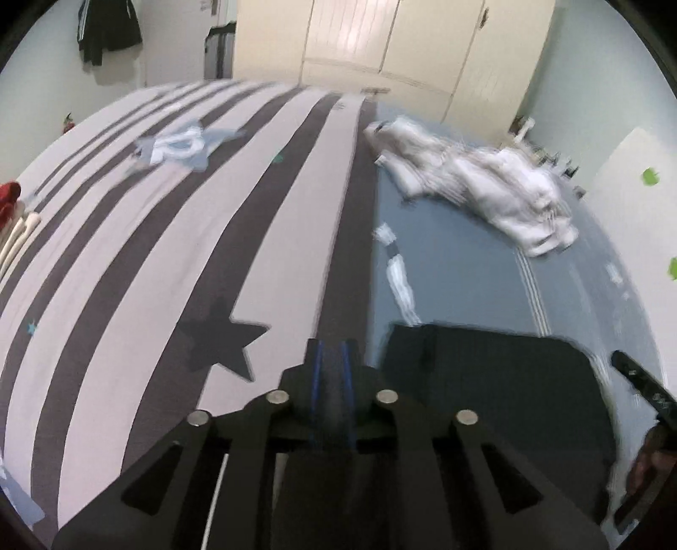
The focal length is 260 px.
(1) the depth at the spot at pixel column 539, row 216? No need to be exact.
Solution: Roughly 0.29 meters.
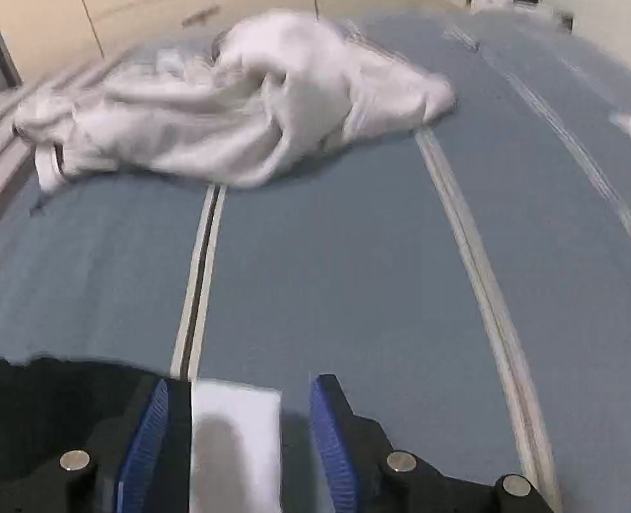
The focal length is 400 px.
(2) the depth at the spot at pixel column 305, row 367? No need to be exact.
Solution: Roughly 0.19 meters.
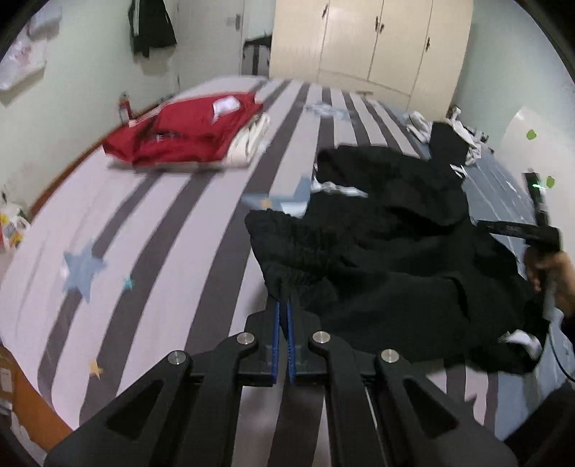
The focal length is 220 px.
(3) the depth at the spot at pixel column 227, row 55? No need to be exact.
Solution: Roughly 1.75 meters.
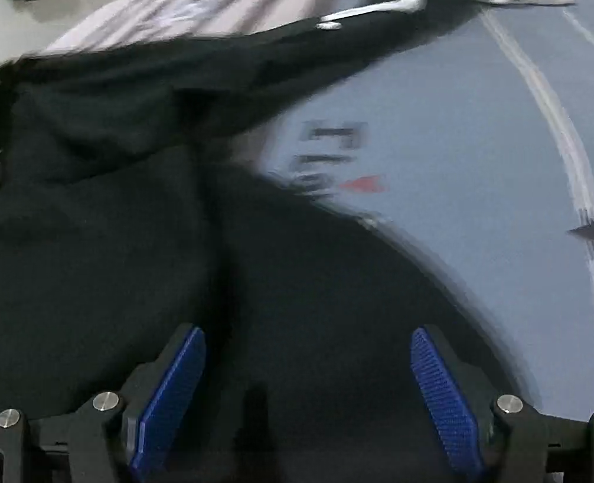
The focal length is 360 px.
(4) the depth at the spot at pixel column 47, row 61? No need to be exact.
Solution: Roughly 0.35 meters.
